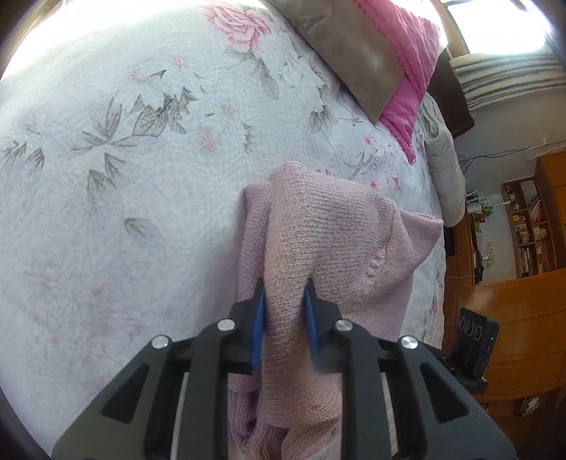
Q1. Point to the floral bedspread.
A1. (123, 212)

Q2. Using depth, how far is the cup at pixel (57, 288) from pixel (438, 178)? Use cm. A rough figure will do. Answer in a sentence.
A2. I can't spot any cup.

